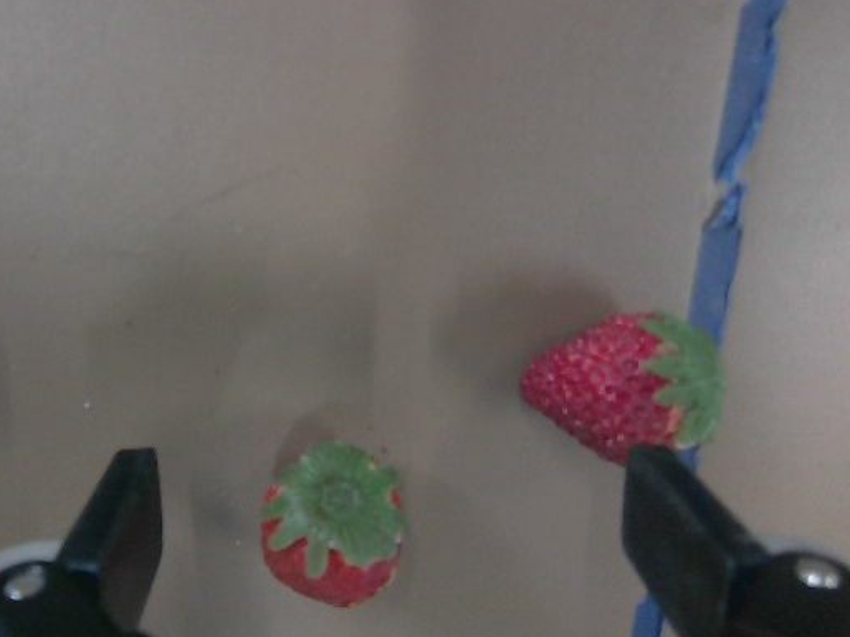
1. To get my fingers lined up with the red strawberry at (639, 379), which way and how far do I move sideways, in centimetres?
4.8 centimetres right
